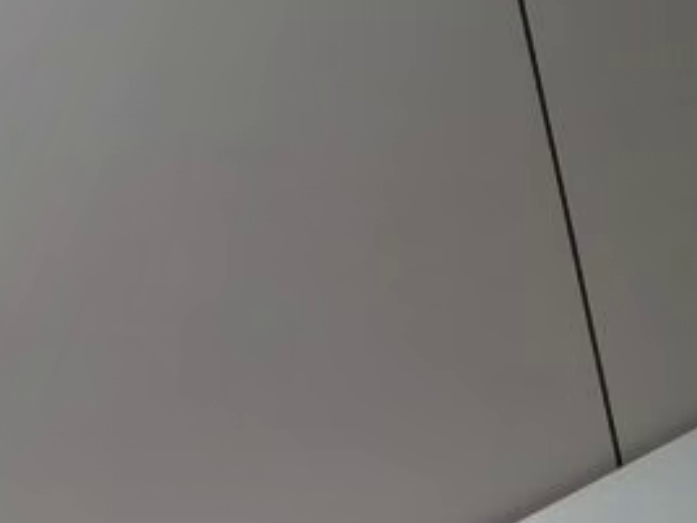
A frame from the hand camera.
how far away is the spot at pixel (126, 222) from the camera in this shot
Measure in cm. 53.7 cm
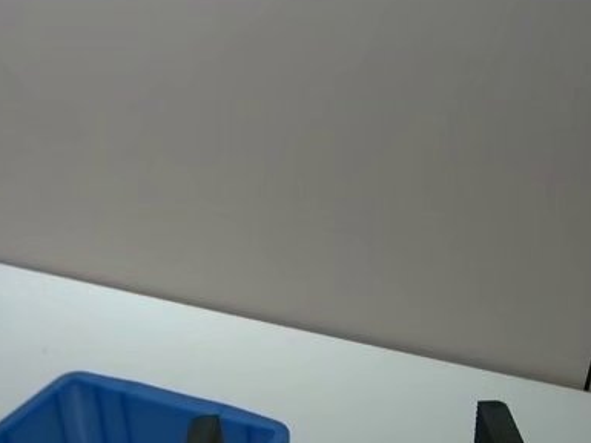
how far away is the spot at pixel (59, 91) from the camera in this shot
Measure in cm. 68.4 cm
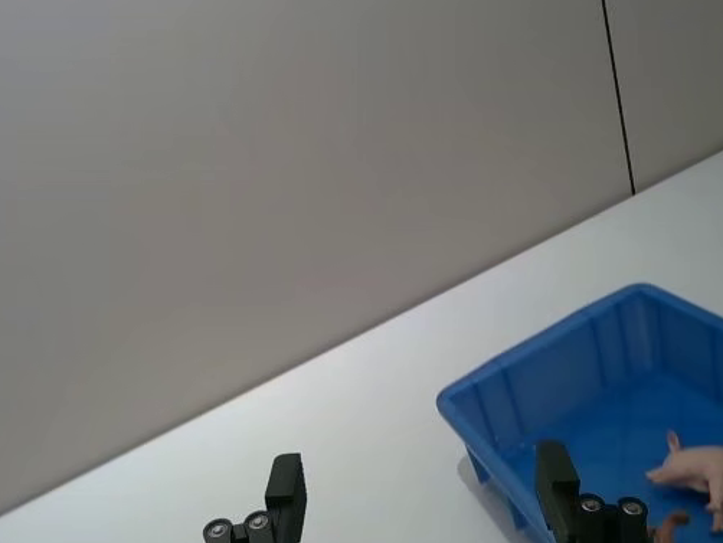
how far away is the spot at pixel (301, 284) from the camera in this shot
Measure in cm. 58.9 cm
